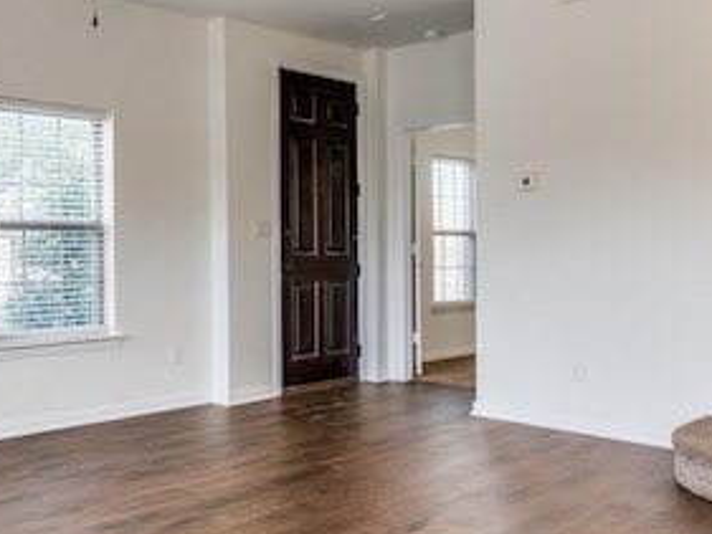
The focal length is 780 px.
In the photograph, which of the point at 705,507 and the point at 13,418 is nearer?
the point at 705,507

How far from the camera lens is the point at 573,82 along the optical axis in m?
4.99

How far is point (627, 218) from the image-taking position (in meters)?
4.83

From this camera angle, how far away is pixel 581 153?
4.98 meters

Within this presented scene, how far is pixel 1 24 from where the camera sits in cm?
427

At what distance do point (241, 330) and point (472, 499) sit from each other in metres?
2.43

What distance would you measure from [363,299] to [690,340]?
261 cm

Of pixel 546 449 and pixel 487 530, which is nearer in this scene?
pixel 487 530

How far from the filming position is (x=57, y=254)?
4.66 m

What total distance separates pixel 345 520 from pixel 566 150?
9.10ft

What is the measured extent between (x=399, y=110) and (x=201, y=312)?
7.94ft

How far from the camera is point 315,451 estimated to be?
4383 mm

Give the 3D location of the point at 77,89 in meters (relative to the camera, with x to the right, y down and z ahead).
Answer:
(-1.76, -1.13, 4.68)

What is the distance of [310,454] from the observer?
433cm

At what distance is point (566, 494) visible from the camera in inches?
150

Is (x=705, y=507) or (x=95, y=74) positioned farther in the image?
(x=95, y=74)

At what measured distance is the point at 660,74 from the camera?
15.4 feet

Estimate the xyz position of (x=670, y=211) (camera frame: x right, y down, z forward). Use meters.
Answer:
(1.67, -0.32, 4.69)

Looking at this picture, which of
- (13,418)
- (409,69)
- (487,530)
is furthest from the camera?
(409,69)

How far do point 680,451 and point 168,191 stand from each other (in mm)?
3338

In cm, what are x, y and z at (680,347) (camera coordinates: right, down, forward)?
(170, 43, 467)

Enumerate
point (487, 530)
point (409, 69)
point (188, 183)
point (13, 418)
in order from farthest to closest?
point (409, 69)
point (188, 183)
point (13, 418)
point (487, 530)

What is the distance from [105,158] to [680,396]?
3.64 metres
